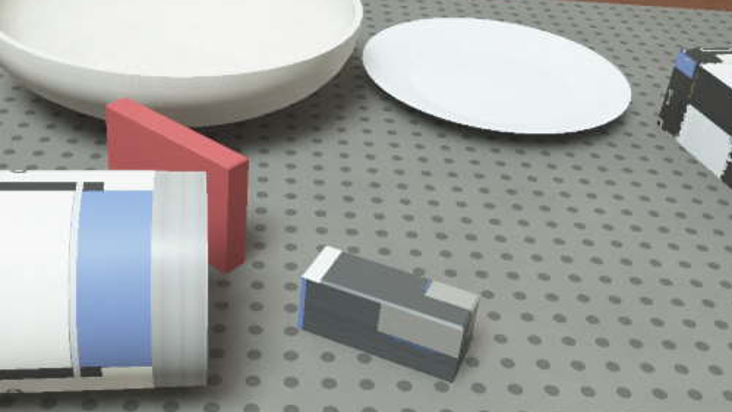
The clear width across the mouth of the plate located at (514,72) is 5.3 inches.
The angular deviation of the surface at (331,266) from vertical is 90 deg.
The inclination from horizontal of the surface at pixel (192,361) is 81 deg.
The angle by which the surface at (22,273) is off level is 50 deg.
